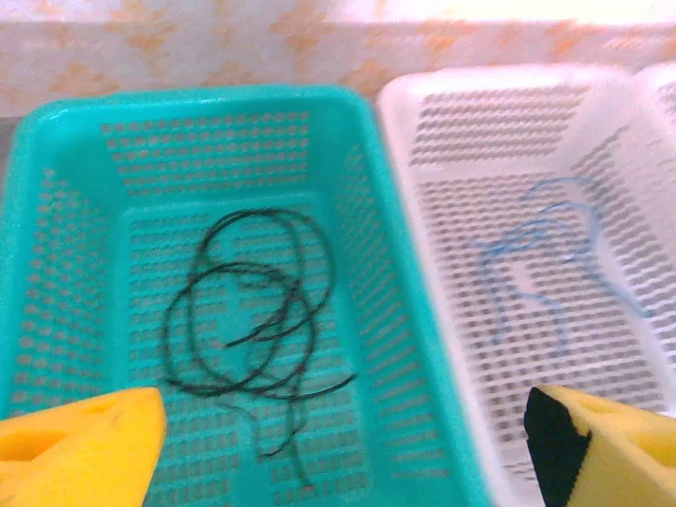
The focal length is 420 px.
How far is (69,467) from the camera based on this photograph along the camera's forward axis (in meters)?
0.066

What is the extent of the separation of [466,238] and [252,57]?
27.5cm

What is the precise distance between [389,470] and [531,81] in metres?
0.355

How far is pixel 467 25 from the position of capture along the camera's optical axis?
1.343ft

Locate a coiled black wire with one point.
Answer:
(248,317)

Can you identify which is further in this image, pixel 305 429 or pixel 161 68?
pixel 161 68

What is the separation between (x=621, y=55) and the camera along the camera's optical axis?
47.0 cm

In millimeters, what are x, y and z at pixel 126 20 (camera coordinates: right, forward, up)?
(-179, 356, 202)

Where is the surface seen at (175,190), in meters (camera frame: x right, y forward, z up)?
(-0.145, 0.383, 0.059)

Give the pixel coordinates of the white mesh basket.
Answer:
(423,137)

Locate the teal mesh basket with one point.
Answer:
[63,211]

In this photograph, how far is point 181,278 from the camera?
14.25 inches

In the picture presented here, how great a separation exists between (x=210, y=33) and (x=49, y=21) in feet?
0.432

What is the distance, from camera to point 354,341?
1.144 ft

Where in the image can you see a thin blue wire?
(544, 248)

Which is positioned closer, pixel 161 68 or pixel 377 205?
pixel 377 205

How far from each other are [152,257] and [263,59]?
0.220 meters

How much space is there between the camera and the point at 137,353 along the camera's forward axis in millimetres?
330

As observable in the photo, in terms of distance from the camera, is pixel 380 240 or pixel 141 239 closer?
pixel 380 240

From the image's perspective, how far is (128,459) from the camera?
83mm

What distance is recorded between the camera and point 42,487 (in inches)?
2.40
